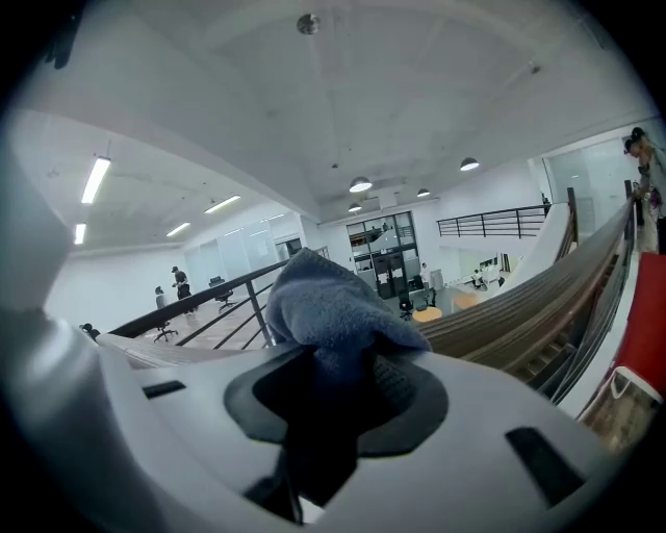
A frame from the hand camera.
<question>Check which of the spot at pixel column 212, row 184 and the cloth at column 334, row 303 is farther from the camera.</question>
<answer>The spot at pixel column 212, row 184 is more distant.</answer>
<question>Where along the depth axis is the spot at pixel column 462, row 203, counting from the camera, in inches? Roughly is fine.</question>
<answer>Estimated at 206 inches.</answer>
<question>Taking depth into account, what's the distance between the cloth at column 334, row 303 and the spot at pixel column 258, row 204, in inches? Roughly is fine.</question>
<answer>Approximately 246 inches.</answer>
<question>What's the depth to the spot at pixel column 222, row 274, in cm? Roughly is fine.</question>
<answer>Roughly 538 centimeters.</answer>
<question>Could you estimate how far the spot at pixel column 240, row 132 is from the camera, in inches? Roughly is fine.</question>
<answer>About 55 inches.</answer>
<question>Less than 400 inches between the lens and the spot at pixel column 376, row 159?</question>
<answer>Yep</answer>
